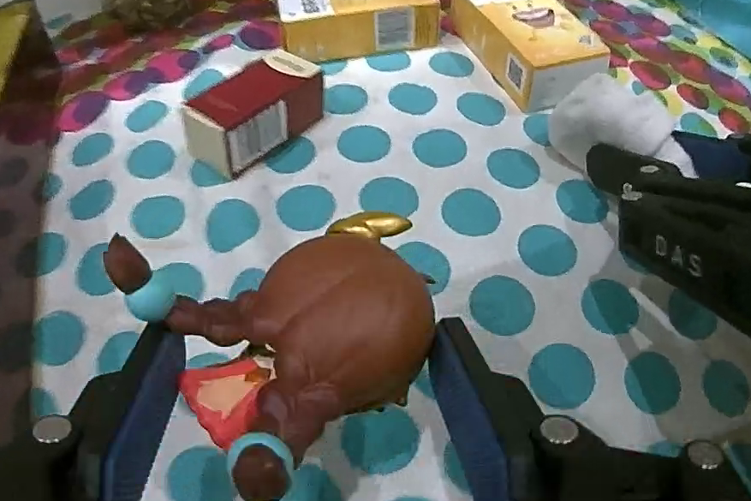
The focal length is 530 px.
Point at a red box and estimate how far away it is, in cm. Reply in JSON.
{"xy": [263, 105], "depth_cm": 21.3}
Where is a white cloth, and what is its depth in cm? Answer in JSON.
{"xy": [601, 109], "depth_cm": 18.7}
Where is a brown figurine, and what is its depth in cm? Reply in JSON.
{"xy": [344, 321], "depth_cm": 10.3}
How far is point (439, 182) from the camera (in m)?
0.216
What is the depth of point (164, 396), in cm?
10.0
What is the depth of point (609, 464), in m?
0.062
